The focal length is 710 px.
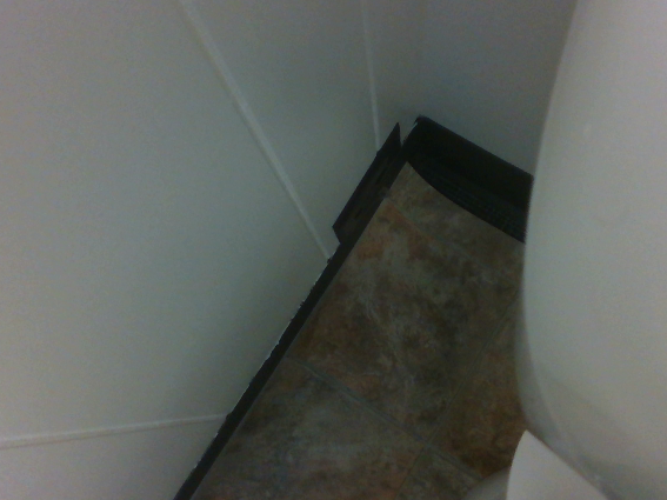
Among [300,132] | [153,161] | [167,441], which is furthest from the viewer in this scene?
[167,441]

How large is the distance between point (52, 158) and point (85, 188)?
2.5cm

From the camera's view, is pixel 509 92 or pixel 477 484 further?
pixel 477 484

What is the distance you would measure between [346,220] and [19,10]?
415 millimetres

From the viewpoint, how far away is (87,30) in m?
0.21

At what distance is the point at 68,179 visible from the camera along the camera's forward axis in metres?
0.24

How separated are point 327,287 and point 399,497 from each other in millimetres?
206

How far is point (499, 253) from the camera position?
2.268 feet

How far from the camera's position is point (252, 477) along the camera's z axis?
0.68 meters

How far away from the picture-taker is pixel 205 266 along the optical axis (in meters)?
0.38

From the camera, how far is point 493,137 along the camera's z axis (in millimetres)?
586

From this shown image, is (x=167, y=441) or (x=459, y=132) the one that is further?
(x=459, y=132)

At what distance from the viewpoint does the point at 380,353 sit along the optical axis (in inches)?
26.99

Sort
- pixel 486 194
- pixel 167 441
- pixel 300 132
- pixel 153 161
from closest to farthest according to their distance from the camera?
pixel 153 161 < pixel 300 132 < pixel 167 441 < pixel 486 194

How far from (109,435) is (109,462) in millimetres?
33

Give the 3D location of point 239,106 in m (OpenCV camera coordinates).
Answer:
(-0.041, -0.063, 0.314)

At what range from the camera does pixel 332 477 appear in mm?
676

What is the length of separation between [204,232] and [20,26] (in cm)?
17.8

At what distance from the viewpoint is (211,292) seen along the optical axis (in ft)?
1.35

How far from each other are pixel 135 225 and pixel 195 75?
0.218ft

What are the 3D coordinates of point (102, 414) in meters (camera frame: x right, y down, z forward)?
(-0.119, 0.085, 0.371)

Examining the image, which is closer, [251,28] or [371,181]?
[251,28]

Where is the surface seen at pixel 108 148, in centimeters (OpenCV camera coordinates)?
(-7.7, -3.5, 24.6)
